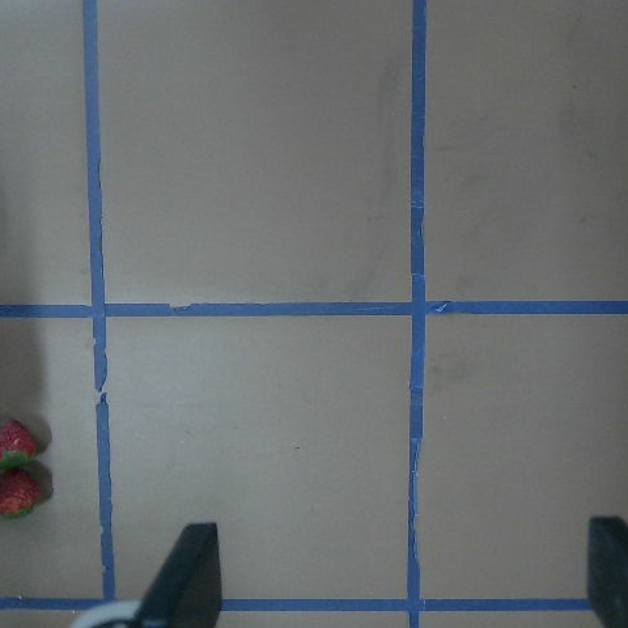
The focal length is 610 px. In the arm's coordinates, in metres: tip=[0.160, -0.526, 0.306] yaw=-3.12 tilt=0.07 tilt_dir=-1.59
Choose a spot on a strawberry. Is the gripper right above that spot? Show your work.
Strawberry: pixel (13, 448)
Spot straight below the gripper: (373, 380)
Offset right in the picture ~ -0.267 m
Offset up in the picture ~ -0.042 m
Picture right, in the arm's axes = (cos(yaw), sin(yaw)) = (cos(-3.12), sin(-3.12)) = (-1.000, -0.022)
Picture up, in the arm's axes = (-sin(yaw), cos(yaw)) = (0.022, -1.000)
Move = offset right * picture right + offset up * picture up = -0.267 * (-1.000, -0.022) + (-0.042) * (0.022, -1.000) = (0.266, 0.048) m
Goal = tip + move = (0.160, -0.526) + (0.266, 0.048) = (0.426, -0.478) m
Distance to move = sqrt(0.266**2 + 0.048**2) = 0.270 m
Lined up (within 0.02 m)? 0.270 >= 0.02, so no
